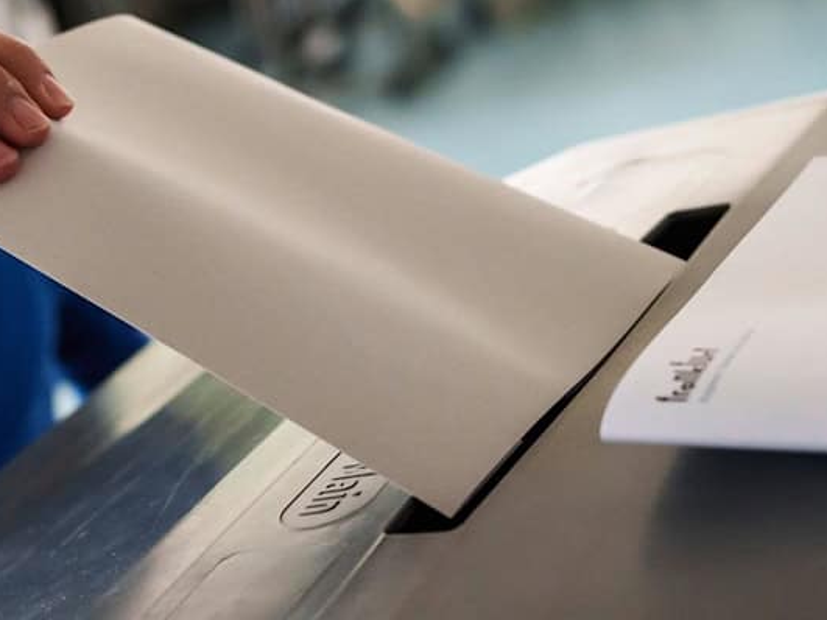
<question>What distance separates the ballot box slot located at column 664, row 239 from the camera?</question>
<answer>The ballot box slot located at column 664, row 239 sits 81.8 centimetres from the camera.</answer>
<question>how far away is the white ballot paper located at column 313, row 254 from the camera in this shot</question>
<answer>The distance from the camera to the white ballot paper located at column 313, row 254 comes out to 74.2 centimetres.</answer>
